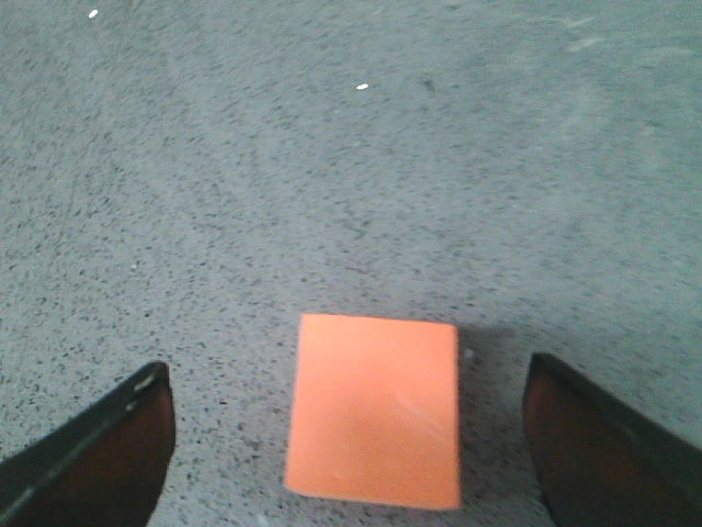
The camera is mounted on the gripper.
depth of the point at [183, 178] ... 316 mm.
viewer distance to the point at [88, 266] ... 290 mm.
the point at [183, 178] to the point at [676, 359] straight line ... 276 mm.
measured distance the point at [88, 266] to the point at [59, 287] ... 17 mm.
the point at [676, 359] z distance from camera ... 263 mm.
